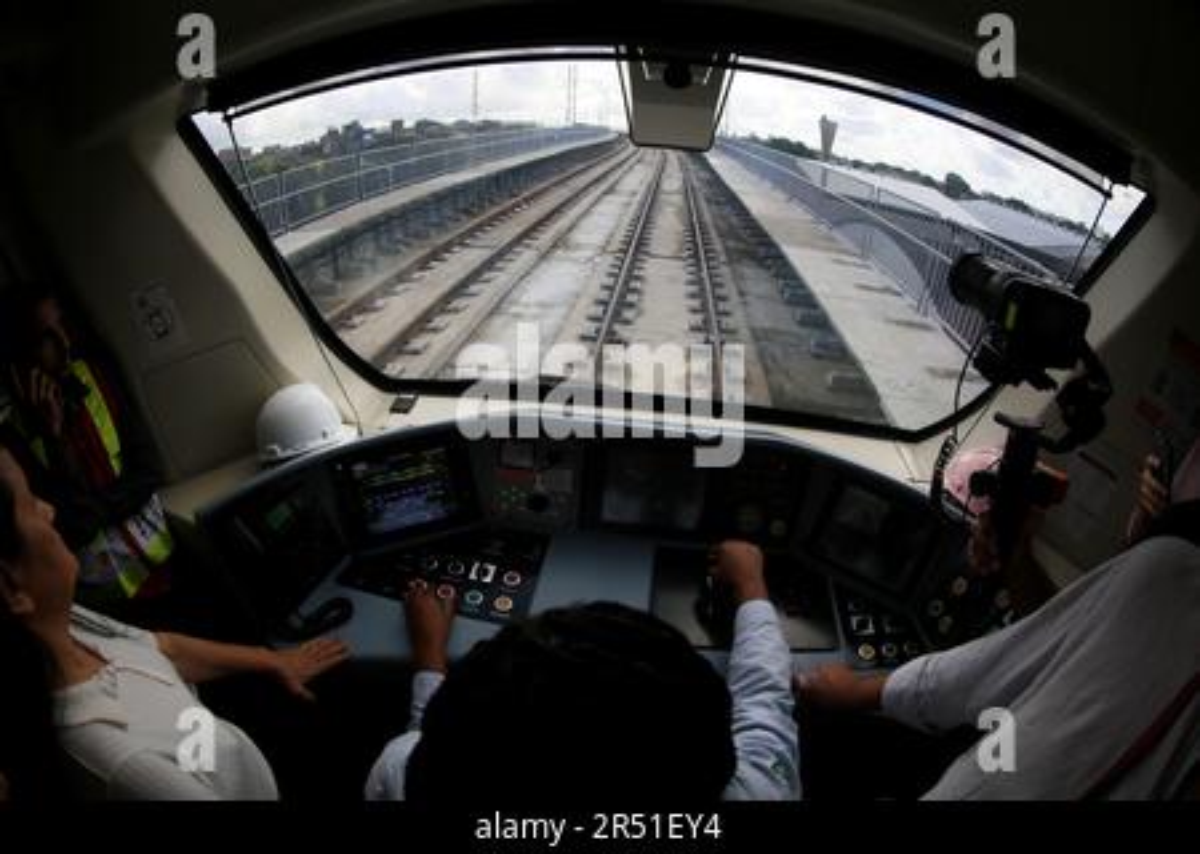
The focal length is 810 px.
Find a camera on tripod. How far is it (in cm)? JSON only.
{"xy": [1020, 358], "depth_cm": 142.9}
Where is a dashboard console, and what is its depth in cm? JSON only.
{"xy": [609, 497], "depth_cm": 216.2}
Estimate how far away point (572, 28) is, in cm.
164.8
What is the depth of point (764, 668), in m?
1.504
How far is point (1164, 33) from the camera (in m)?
1.408
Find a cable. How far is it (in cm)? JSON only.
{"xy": [286, 273], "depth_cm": 234.3}
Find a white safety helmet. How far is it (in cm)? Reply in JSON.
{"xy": [300, 422], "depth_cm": 215.3}
